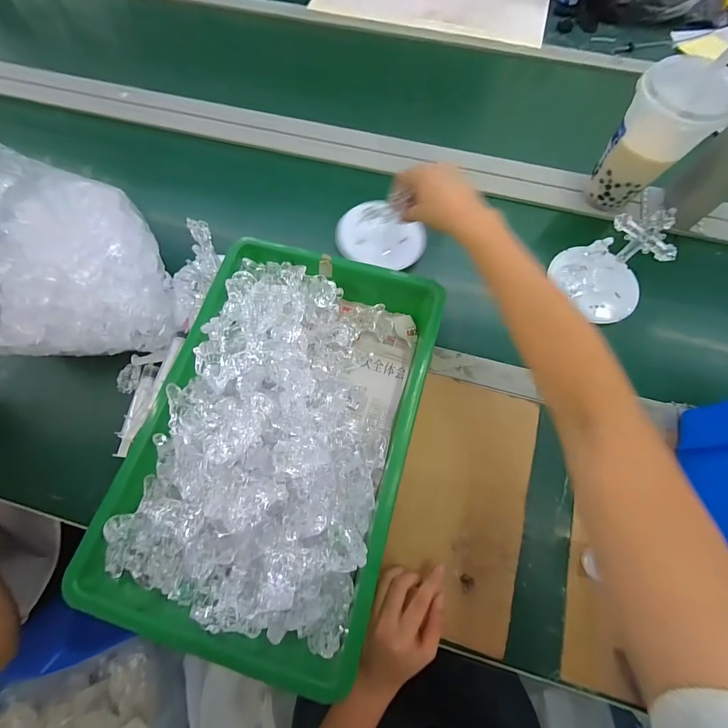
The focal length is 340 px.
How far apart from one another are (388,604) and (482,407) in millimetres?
242

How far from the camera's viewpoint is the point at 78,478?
21.45 inches

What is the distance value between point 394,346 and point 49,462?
0.561 metres

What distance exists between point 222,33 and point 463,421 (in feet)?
4.704

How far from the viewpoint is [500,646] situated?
35.7 centimetres

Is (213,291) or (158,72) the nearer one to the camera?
(213,291)

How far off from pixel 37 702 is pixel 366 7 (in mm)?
1797

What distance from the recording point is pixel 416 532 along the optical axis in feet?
1.299

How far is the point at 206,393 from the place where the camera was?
0.381 m

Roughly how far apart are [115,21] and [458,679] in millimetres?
1690

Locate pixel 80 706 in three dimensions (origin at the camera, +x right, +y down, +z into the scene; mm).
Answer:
(-727, 877, 862)

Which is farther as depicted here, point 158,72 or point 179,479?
point 158,72

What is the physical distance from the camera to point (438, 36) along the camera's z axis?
71.9cm

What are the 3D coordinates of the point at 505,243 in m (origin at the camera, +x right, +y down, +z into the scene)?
(0.132, -0.113, 0.314)

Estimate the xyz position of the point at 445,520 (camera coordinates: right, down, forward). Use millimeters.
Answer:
(97, 186, 400)

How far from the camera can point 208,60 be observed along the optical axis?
3.704ft

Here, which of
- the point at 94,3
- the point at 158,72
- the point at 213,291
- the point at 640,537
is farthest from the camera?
the point at 158,72

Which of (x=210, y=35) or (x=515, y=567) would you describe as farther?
(x=210, y=35)

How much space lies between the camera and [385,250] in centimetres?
50.8

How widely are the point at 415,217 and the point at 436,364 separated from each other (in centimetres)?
19.4

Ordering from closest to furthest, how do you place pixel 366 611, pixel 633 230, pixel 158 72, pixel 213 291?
pixel 366 611, pixel 213 291, pixel 633 230, pixel 158 72

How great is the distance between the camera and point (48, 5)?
866 mm

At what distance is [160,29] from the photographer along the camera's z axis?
3.382 ft
